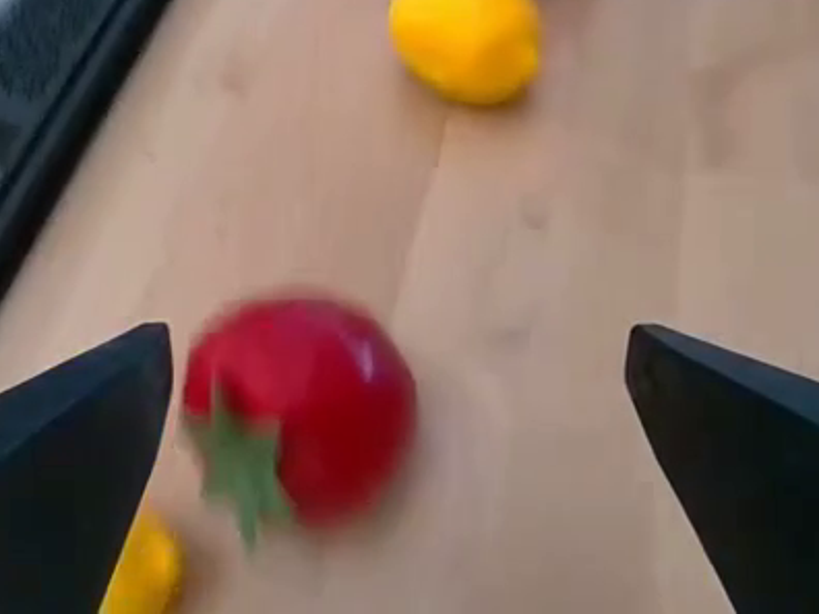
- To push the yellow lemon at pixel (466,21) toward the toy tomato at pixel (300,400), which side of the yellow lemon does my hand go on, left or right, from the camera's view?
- Right.
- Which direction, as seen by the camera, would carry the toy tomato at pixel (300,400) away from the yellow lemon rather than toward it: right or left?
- Left.
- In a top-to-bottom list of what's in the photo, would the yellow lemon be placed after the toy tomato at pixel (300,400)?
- No.
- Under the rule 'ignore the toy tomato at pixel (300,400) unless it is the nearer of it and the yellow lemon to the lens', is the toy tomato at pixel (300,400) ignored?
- No.
